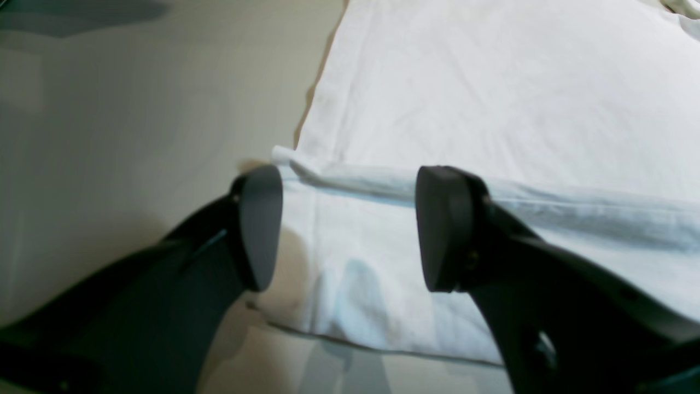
Input: which is nearer, the spot at (501, 310) or the spot at (527, 206)
Output: the spot at (501, 310)
Input: Let me know the depth of the spot at (44, 207).
Output: 8 in
Input: How far away from the viewer does the spot at (293, 331) sit?
Output: 6 in
Input: In terms of distance from the camera, does the spot at (387, 38) exceed the spot at (22, 281)?
Output: yep
Input: Estimate how far from the lens the spot at (629, 83) is.
Output: 10 in
Input: how far the spot at (501, 310) from the spot at (629, 83)
Output: 11 in
Input: What's the 3D distance the spot at (527, 206) to the spot at (22, 281)?
Output: 12 in
Input: In three-dimensional space, how far apart are the spot at (293, 331) and the spot at (44, 207)?
Output: 8 in
